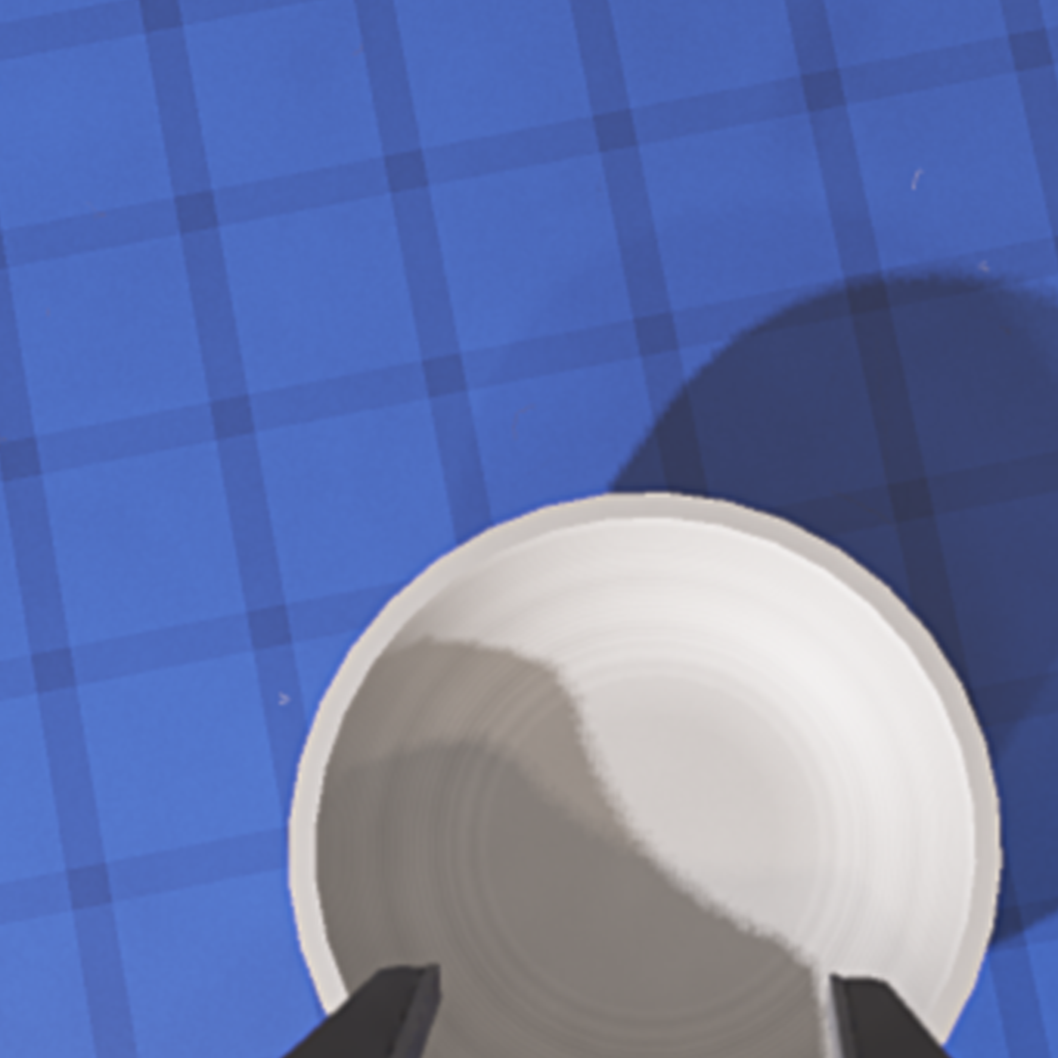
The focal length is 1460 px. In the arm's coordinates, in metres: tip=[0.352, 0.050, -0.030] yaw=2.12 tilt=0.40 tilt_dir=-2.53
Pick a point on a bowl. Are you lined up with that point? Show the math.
Bowl: pixel (643, 839)
Where the gripper would land: (659, 946)
Error right in the image ≈ -0.002 m
Error up in the image ≈ 0.013 m
Image right, in the arm's axes = (cos(yaw), sin(yaw)) = (cos(2.12), sin(2.12)) = (-0.522, 0.853)
Image up, in the arm's axes = (-sin(yaw), cos(yaw)) = (-0.853, -0.522)
Move = error right × image right + error up × image up = -0.002 × (-0.522, 0.853) + 0.013 × (-0.853, -0.522) = (-0.010, -0.008) m
New position = tip + move = (0.352, 0.050) + (-0.010, -0.008) = (0.342, 0.042) m
Length of the move = √((-0.010)² + (-0.008)²) = 0.013 m
Lined up (within 0.02 m)? 0.013 < 0.02, so yes
